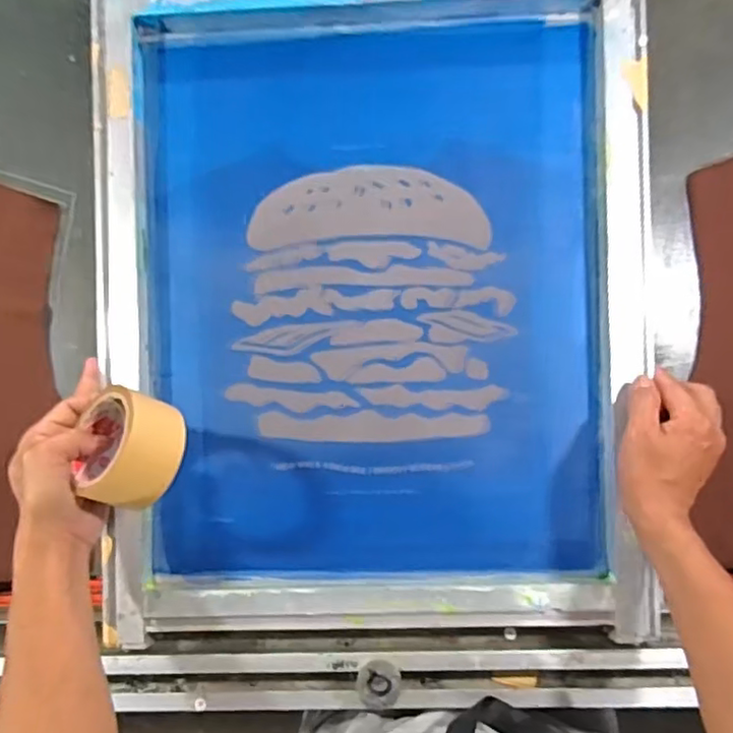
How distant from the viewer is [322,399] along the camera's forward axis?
0.61 metres

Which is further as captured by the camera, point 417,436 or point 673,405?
point 417,436

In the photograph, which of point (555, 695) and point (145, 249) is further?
point (145, 249)

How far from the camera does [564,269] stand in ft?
2.03

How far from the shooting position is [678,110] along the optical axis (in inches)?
24.99

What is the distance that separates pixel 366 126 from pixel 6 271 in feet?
1.23

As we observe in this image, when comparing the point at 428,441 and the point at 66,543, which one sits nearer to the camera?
the point at 66,543

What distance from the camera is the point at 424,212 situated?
0.64 metres

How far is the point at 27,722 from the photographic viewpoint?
1.301ft

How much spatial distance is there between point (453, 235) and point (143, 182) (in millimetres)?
291

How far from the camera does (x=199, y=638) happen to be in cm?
57.2

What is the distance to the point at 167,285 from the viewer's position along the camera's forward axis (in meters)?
0.64

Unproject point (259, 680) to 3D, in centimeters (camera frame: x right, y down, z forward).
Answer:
(-9.8, 29.1, 55.7)

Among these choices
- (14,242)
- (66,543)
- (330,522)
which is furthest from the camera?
(14,242)

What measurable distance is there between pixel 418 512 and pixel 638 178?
0.35 metres

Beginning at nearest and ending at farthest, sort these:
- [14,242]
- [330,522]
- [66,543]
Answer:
[66,543], [330,522], [14,242]

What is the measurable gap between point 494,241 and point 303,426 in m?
0.24

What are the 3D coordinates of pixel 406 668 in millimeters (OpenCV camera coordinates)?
(36, 270, 539)

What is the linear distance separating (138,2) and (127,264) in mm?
233

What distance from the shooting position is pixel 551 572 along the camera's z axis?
1.857 ft

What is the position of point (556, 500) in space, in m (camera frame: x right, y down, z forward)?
(0.174, 0.125, 0.580)

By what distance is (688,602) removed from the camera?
1.464 ft

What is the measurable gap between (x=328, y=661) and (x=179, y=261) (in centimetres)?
39.6
